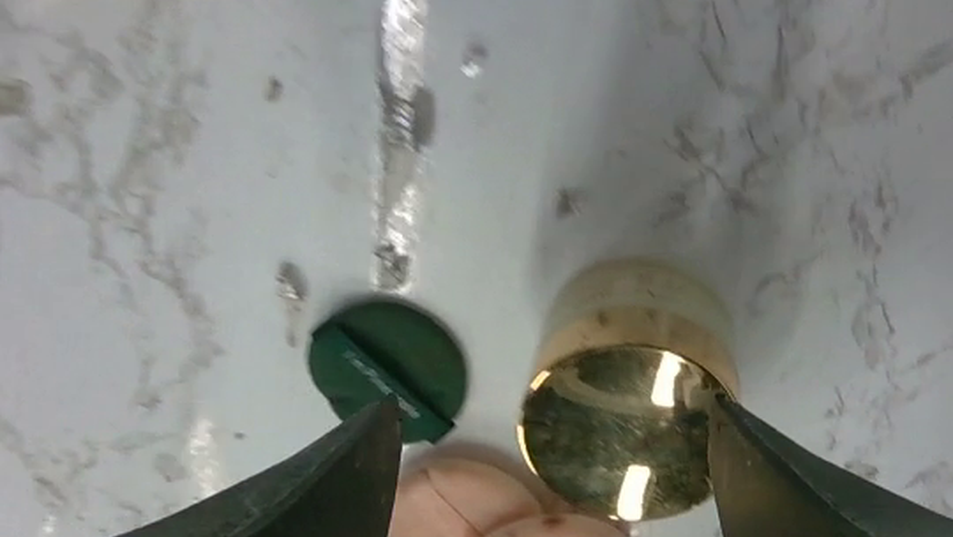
Only counting the approach direction, the green disc near (378, 350) is forward of the fingertip plane by 50 millimetres.
The left-right offset of the green disc near (378, 350) with respect to the end effector is 54 millimetres left.
